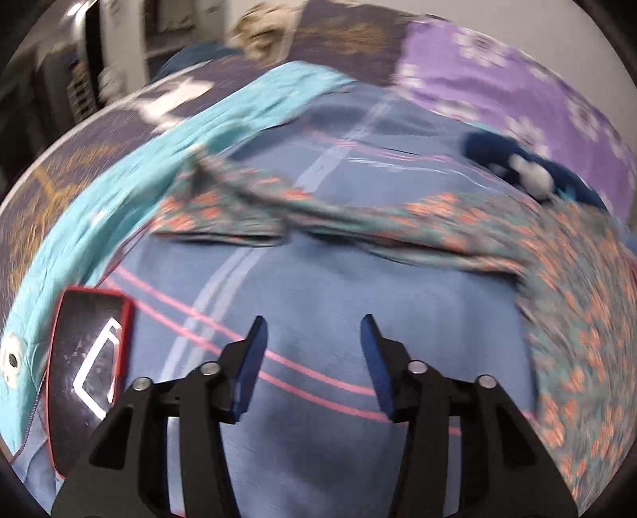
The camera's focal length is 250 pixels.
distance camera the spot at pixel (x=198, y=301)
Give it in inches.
The depth is 5.4in.
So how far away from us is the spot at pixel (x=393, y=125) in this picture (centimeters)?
Around 40.4cm.
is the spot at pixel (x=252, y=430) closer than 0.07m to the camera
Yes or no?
no
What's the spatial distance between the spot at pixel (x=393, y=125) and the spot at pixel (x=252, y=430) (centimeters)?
Close to 49.4cm.
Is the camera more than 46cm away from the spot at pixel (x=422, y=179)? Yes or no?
no
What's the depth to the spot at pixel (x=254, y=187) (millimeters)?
I'd say 174mm.
